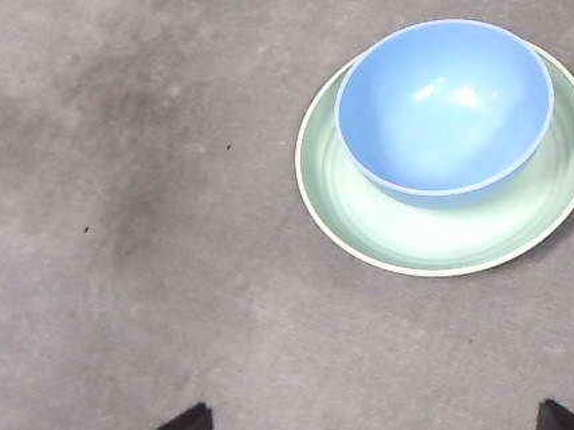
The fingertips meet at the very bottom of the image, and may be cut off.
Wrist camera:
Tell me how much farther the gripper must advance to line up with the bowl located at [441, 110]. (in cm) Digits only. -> 36
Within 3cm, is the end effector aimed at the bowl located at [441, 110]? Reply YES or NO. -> NO
